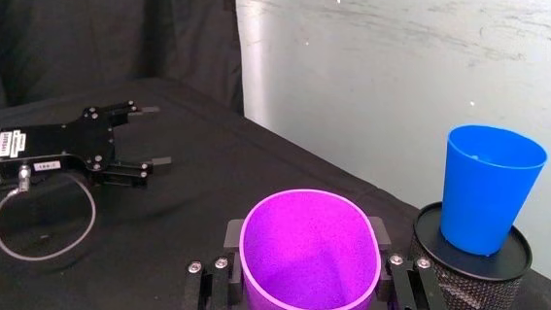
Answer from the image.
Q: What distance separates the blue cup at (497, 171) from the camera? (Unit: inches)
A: roughly 9.5 inches
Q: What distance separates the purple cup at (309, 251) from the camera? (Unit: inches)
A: roughly 6.6 inches
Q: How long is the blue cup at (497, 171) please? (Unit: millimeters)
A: roughly 95 millimeters
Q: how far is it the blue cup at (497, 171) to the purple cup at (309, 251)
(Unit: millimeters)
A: roughly 148 millimeters
